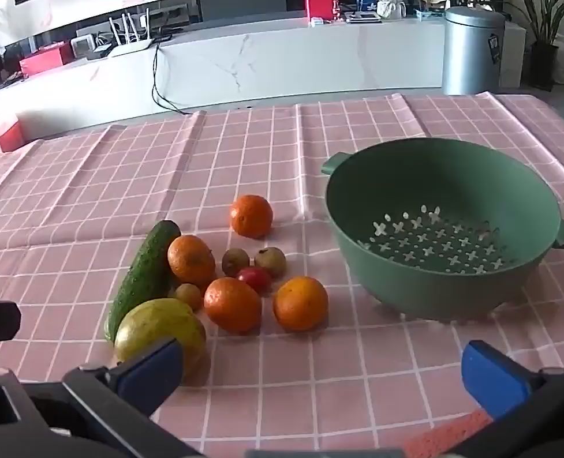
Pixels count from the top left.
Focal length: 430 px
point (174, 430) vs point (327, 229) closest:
point (174, 430)
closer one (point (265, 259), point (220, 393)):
point (220, 393)
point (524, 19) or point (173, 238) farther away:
point (524, 19)
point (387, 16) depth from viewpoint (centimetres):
171.4
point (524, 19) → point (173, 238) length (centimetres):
213.2
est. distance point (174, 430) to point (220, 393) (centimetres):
4.5
